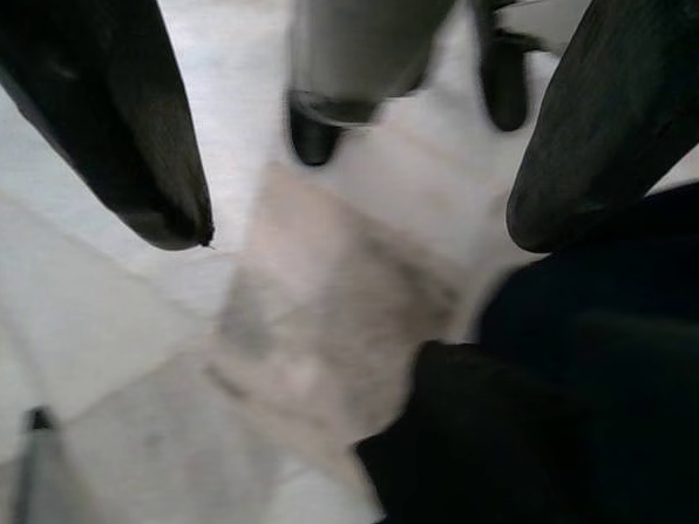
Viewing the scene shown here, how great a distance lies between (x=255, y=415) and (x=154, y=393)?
12.5cm

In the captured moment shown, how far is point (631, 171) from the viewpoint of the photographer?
0.226 ft

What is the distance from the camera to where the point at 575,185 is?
7.7 centimetres

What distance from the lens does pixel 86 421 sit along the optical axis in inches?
21.80

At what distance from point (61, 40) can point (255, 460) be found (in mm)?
600

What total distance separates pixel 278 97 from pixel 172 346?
327mm

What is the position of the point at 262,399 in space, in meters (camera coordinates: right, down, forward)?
(-0.110, 0.173, 0.584)

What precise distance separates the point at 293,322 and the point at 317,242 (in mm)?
105

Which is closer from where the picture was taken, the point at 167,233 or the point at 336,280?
the point at 167,233

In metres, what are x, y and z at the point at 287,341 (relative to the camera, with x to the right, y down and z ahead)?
(-0.077, 0.100, 0.585)

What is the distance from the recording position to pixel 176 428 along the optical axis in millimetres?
571

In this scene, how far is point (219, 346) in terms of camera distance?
1.886 ft

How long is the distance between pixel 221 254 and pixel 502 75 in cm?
41.3

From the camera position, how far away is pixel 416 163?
0.59 meters

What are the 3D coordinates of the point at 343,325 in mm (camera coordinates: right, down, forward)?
(-8, 81, 592)

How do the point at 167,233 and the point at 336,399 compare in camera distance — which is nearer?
the point at 167,233

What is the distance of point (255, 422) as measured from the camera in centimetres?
58.3

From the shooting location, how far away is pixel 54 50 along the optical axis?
61mm

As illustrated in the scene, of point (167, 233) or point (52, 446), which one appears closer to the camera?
point (167, 233)

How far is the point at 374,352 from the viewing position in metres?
0.60

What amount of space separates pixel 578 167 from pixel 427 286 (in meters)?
0.53
